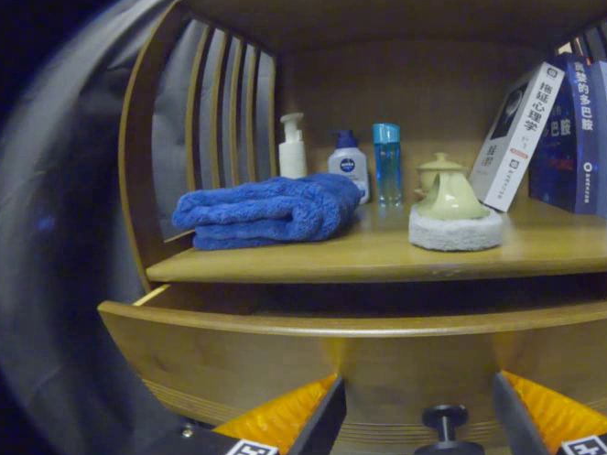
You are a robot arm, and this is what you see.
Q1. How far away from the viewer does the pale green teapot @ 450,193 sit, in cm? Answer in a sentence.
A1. The range from the camera to the pale green teapot @ 450,193 is 20.4cm.

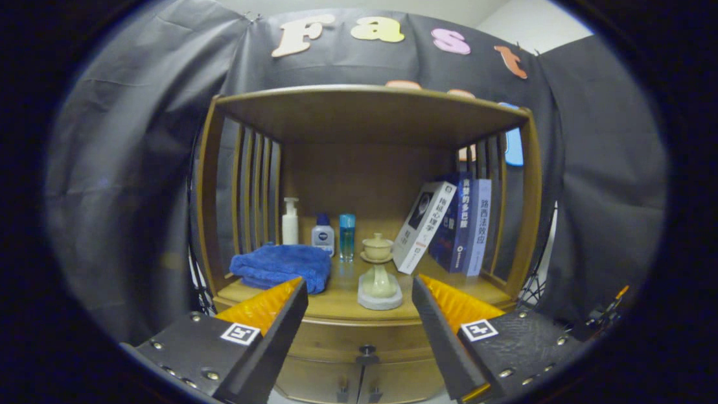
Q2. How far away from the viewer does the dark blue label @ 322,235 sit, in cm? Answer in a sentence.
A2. The range from the camera to the dark blue label @ 322,235 is 55.1cm.

